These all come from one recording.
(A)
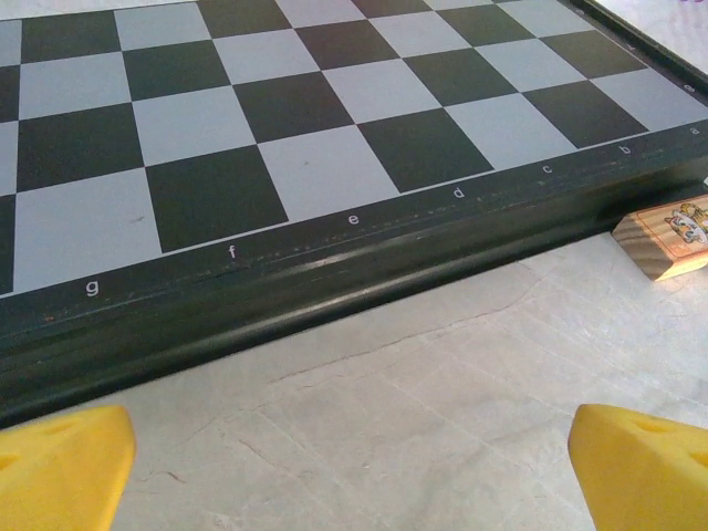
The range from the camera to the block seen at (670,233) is 0.183 m.
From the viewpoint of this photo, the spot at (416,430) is 0.144 m away.
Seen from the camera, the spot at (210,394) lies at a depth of 0.147 m.
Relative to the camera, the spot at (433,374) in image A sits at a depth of 0.156 m.
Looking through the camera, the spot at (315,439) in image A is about 0.140 m away.
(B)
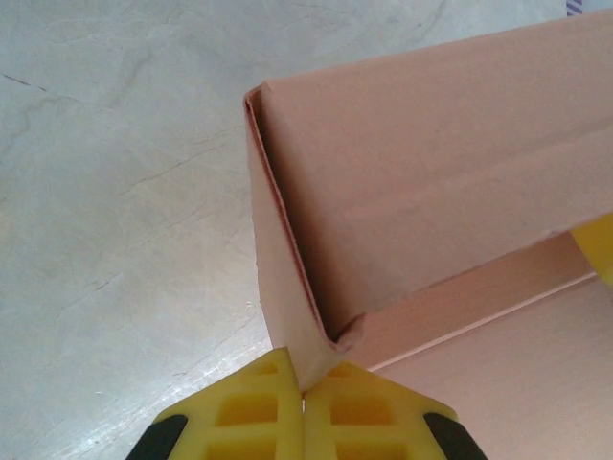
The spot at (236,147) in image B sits 0.254 m from the camera.
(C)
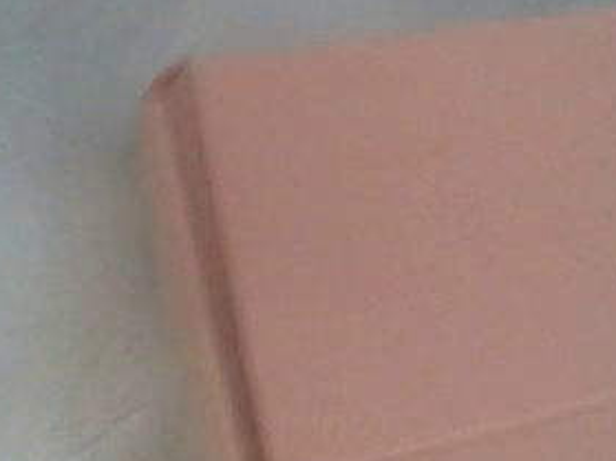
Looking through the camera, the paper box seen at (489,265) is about 0.170 m away.
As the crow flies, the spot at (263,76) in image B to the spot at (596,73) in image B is 0.206 m.
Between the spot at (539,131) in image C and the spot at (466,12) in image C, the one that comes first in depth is the spot at (539,131) in image C.
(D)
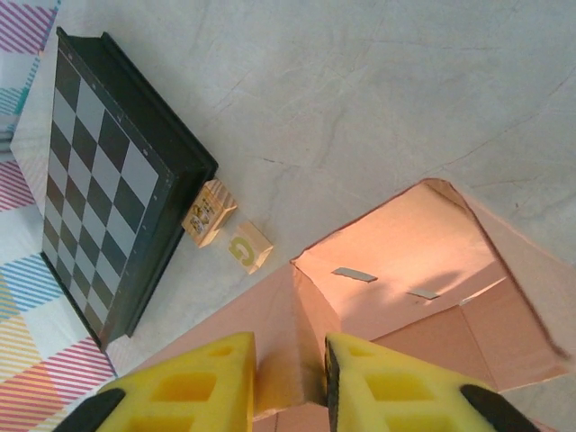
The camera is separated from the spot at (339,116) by 0.210 m.
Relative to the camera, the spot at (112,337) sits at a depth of 0.461 m.
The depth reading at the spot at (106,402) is 0.059 m.
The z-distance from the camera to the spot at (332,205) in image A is 0.145 m.
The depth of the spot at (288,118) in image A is 0.170 m.
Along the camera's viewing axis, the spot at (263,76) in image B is 0.259 m out.
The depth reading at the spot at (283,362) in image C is 0.153 m.
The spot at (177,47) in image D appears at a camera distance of 0.277 m.
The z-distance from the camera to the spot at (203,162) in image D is 0.285 m.
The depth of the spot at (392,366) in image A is 0.157 m.
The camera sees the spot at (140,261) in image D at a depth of 0.338 m.
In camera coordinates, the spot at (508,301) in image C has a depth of 0.170 m.
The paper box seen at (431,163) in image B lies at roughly 0.077 m from the camera.
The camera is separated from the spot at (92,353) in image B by 0.219 m.
